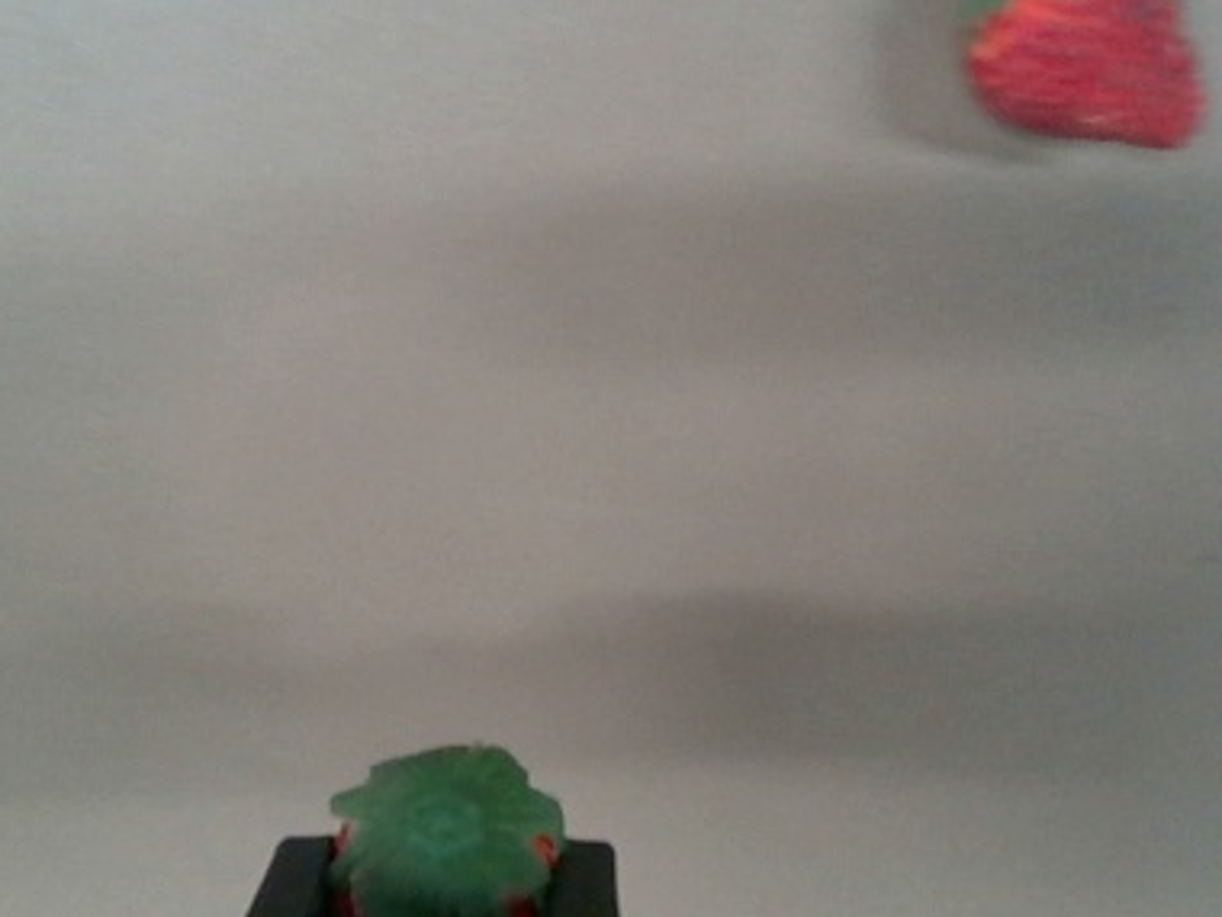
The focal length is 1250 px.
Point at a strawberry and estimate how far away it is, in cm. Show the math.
Position in the image: (1078, 46)
Endpoints: (973, 10), (1184, 34)
Span in the image = √((1184 - 973)² + (34 - 10)²) = 212 px
True span ≈ 3.0 cm
Depth = focal length × true span / span in the image = 1250 × 3.0 / 212 = 17.7 cm
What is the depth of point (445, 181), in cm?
21.8
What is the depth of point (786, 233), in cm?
21.7
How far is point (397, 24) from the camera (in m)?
0.209
